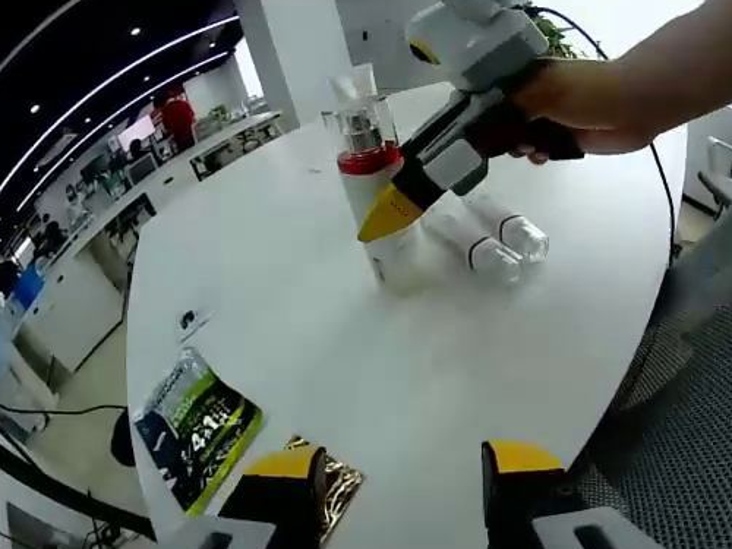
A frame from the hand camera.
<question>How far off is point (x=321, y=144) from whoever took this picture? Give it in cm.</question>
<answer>75.5 centimeters</answer>
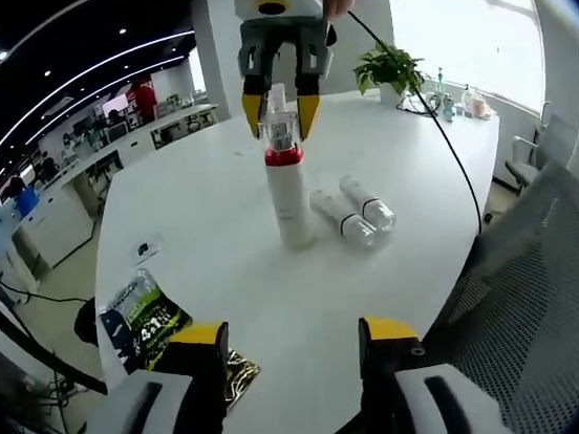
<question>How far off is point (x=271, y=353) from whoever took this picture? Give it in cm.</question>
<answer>18.1 centimeters</answer>
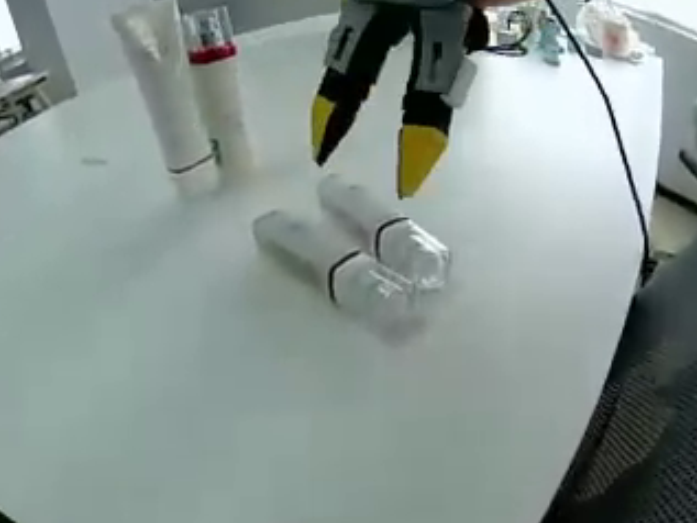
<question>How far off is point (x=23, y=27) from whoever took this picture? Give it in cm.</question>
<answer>210.3 centimeters</answer>
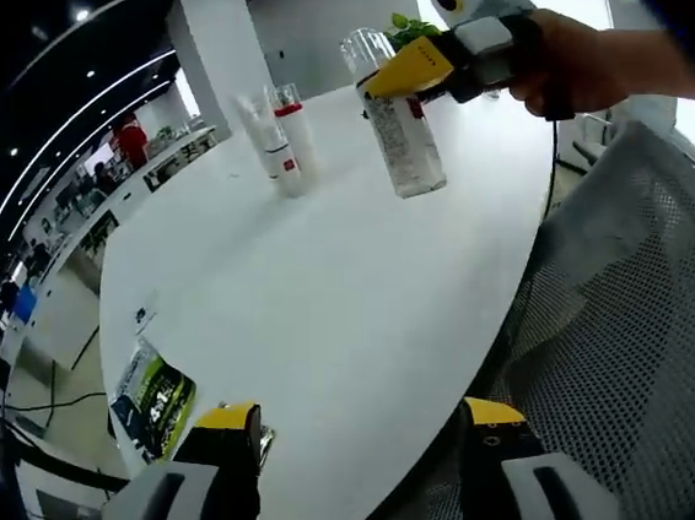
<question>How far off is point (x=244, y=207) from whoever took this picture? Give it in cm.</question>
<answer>40.3 centimeters</answer>
